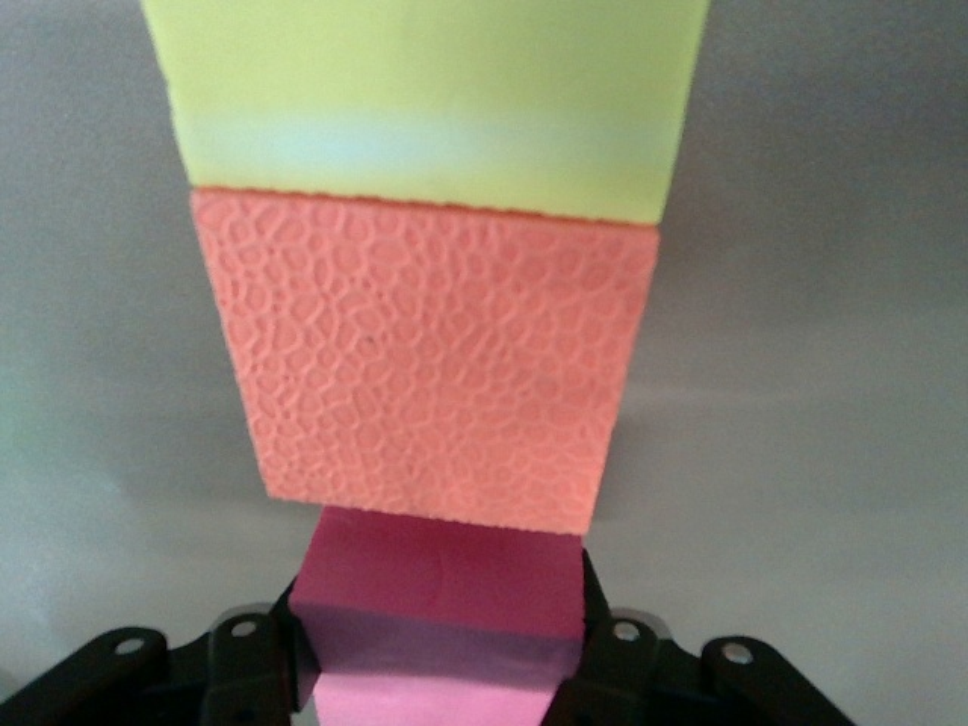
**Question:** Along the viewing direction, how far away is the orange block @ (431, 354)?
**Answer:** I'd estimate 9.3 centimeters.

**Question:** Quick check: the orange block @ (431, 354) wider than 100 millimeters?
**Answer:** No

